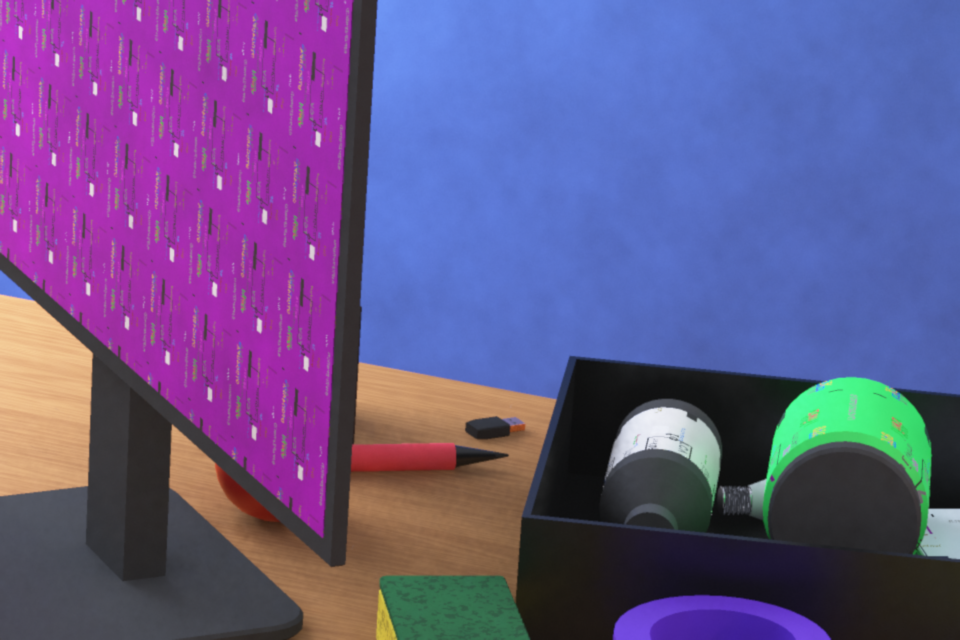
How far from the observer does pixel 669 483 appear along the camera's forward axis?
235.6 centimetres

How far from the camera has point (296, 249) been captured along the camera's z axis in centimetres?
201.7

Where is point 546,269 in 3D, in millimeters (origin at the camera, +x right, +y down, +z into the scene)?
(47, -35, 2980)

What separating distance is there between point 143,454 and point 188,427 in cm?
11.7

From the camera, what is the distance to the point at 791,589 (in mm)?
2239

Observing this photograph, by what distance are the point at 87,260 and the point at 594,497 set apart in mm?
370

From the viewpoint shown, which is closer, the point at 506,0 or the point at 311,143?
the point at 311,143

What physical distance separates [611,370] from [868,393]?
0.621 feet

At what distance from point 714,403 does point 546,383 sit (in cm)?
53.1

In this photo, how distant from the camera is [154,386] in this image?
2198 mm

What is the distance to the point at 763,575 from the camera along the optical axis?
223.8cm

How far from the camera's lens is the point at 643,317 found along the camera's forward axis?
9.725 ft

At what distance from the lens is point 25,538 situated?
2.34 m

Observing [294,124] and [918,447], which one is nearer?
[294,124]

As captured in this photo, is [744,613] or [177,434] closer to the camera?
[744,613]

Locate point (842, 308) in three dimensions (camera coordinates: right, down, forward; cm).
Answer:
(24.9, -0.8, 291.0)

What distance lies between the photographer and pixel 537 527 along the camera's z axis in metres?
2.25

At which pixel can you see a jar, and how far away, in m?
[849,469], 2.266 m
